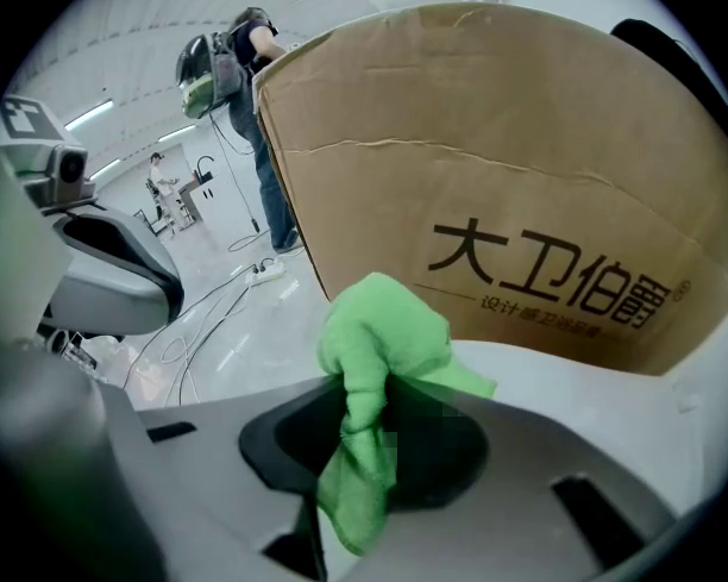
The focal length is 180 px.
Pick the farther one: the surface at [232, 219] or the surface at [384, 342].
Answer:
The surface at [232, 219].
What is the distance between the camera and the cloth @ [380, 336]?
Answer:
96 mm.
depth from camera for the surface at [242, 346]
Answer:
630 mm.
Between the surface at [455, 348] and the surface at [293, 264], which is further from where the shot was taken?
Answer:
The surface at [293, 264].
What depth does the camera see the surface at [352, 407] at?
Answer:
85 mm.
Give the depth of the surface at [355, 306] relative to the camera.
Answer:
101 mm.
